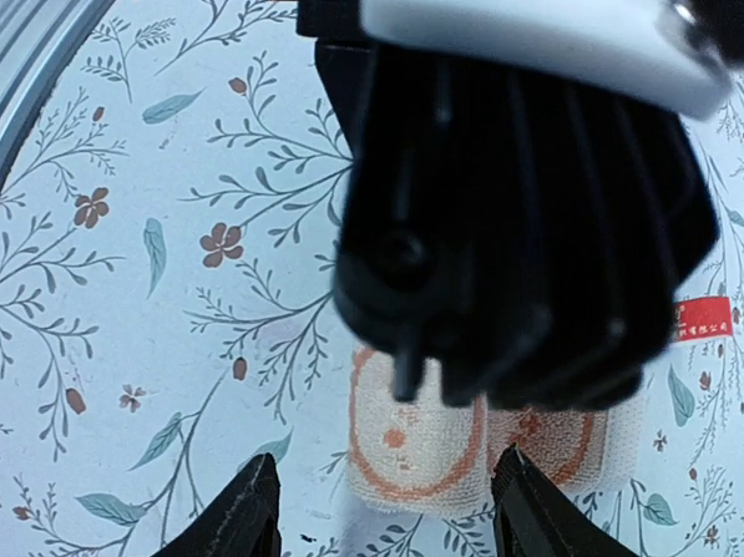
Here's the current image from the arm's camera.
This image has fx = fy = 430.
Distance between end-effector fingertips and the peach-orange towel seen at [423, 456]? 0.016 m
